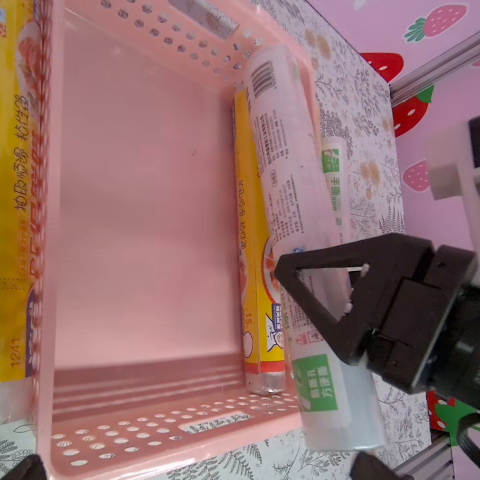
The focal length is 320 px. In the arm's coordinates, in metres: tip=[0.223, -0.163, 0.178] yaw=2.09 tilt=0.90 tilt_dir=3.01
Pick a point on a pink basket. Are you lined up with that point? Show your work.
Pink basket: at (145, 406)
Going straight down, the gripper lands at: (61, 400)
Offset right in the image ≈ 0.064 m
Offset up in the image ≈ -0.008 m
Image right, in the arm's axes = (cos(yaw), sin(yaw)) = (cos(2.09), sin(2.09)) = (-0.496, 0.868)
Image up, in the arm's axes = (-sin(yaw), cos(yaw)) = (-0.868, -0.496)
Move = offset right × image right + offset up × image up = 0.064 × (-0.496, 0.868) + (-0.008) × (-0.868, -0.496) = (-0.025, 0.060) m
New position = tip + move = (0.223, -0.163) + (-0.025, 0.060) = (0.198, -0.103) m
Length of the move = √((-0.025)² + 0.060²) = 0.065 m
Lined up (within 0.02 m)? 0.065 ≥ 0.02, so no
